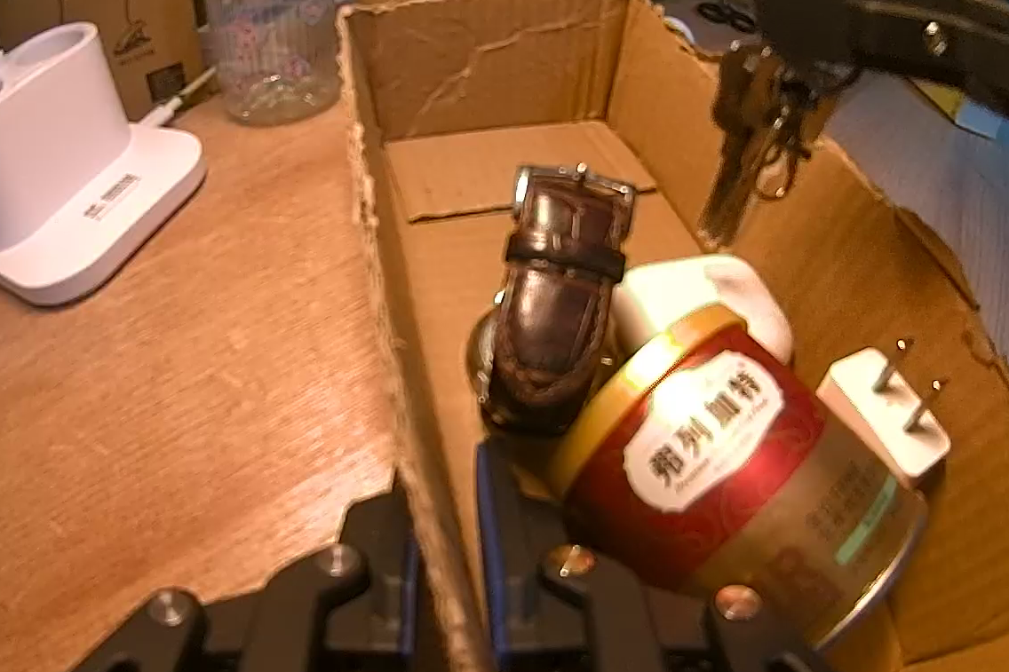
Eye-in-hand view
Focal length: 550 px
| the brown leather watch real-world length | 0.05 metres |
| nearer of the open cardboard box and the white plug adapter | the white plug adapter |
| the brown leather watch_width | 0.02 metres |
